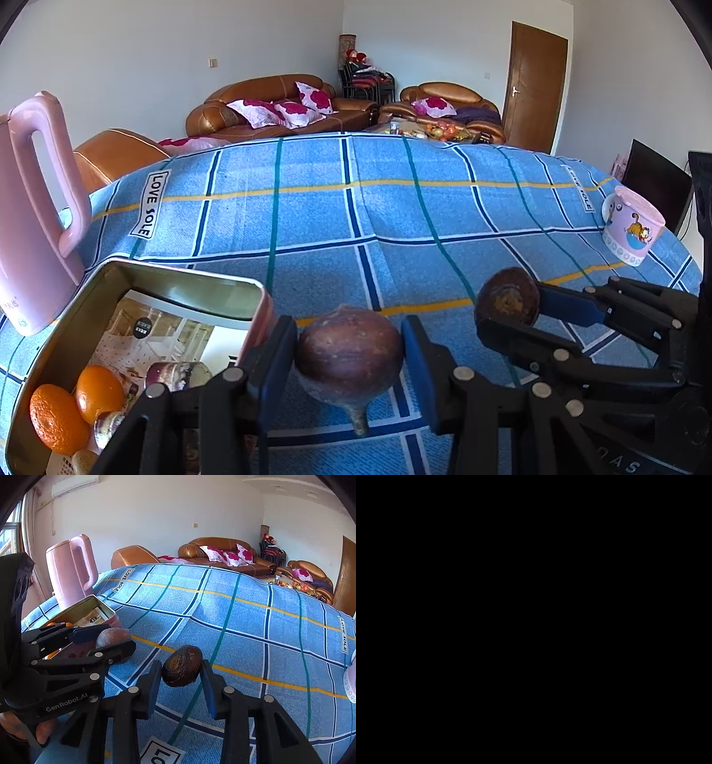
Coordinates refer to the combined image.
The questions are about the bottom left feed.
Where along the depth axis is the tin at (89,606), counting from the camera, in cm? I'd say 26.1 cm.
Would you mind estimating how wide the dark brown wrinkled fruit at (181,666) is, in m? Maybe 0.029 m.
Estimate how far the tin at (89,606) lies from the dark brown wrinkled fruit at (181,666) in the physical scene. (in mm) Estimated: 272 mm.
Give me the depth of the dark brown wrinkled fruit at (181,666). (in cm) Roughly 10.6 cm from the viewpoint.
